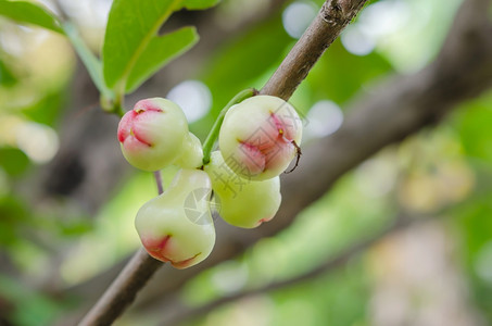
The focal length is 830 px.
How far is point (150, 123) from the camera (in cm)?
33.2
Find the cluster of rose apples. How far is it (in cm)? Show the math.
Location: (209, 176)
Edge pixels: (135, 222), (298, 115)
Apparent span = √((298 − 135)² + (222 − 115)²) = 195 px
Physical span ≈ 7.8 cm
Depth = focal length × physical span ÷ apparent span = 830 × 7.8 ÷ 195 = 33.2 cm
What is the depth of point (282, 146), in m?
0.32
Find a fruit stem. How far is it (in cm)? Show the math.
Location: (221, 120)
Edge pixels: (203, 164), (247, 88)
Apparent span = √((247 − 203)² + (164 − 88)²) = 88 px
Physical span ≈ 3.6 cm
Depth = focal length × physical span ÷ apparent span = 830 × 3.6 ÷ 88 = 34.0 cm
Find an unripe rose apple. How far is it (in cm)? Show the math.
Location: (179, 221)
Edge pixels: (167, 261), (194, 170)
Apparent span = √((194 − 167)² + (261 − 170)²) = 95 px
Physical span ≈ 3.9 cm
Depth = focal length × physical span ÷ apparent span = 830 × 3.9 ÷ 95 = 34.1 cm
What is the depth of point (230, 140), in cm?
32.0
